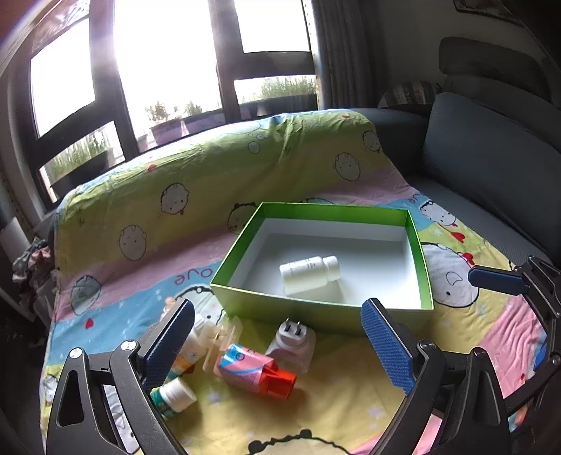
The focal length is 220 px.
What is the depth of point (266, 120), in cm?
56.2
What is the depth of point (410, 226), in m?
0.30
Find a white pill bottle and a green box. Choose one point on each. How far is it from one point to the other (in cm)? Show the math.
White pill bottle: pixel (314, 272), depth ≈ 29.6 cm
Green box: pixel (374, 244), depth ≈ 37.1 cm
Offset in the image plane ≈ 13.3 cm
Depth offset = 37.1 - 29.6 = 7.5 cm
Distance = √(offset in the image plane² + depth offset²) = √(13.3² + 7.5²) = 15.3 cm
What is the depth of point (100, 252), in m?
0.38
